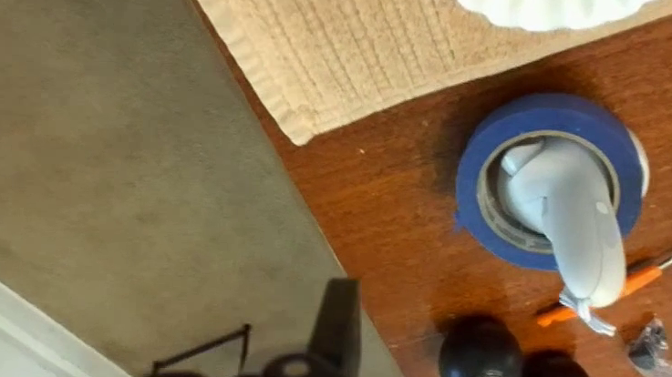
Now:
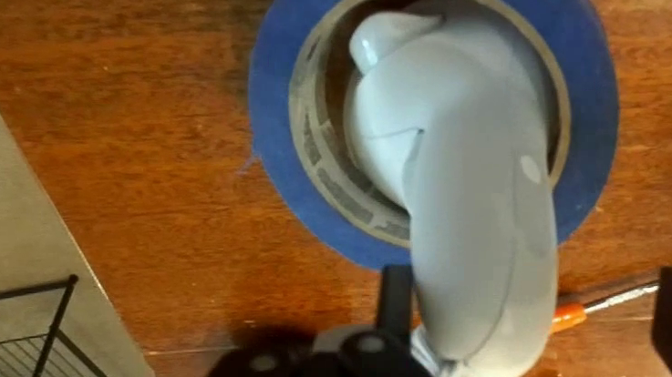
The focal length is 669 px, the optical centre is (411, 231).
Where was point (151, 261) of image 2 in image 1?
[394, 289]
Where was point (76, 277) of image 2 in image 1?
[249, 325]
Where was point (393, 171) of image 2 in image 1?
[534, 218]
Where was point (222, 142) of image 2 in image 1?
[431, 216]
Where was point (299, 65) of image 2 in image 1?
[480, 177]
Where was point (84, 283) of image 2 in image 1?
[256, 329]
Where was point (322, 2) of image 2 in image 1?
[488, 150]
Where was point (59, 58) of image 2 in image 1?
[351, 194]
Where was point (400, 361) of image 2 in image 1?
on the gripper
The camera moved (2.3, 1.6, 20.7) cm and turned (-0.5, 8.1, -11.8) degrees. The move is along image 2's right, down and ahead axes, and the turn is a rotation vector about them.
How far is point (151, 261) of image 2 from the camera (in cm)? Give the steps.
In image 1: (394, 289)
Lens distortion: small
Corrected for the turn = (394, 289) rotated by (0.5, -8.1, 11.8) degrees = (288, 269)
Parallax in x = 288 - 151 = 137 px
Pixels from centre = 288 - 411 = -123 px
Depth = (focal length * move right - pixels from centre * move ahead) / parallax = (669 * 2.3 - (-123) * 20.7) / 137 = (1538.7 - (-2546.1)) / 137 = 4084.8 / 137 = 29.8 cm
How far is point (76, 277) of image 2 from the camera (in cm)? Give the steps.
In image 1: (249, 325)
Lens distortion: small
Corrected for the turn = (249, 325) rotated by (0.5, -8.1, 11.8) degrees = (129, 277)
Parallax in x = 129 - 76 = 53 px
Pixels from centre = 129 - 411 = -282 px
Depth = (focal length * move right - pixels from centre * move ahead) / parallax = (669 * 2.3 - (-282) * 20.7) / 53 = (1538.7 - (-5837.4)) / 53 = 7376.1 / 53 = 139.2 cm
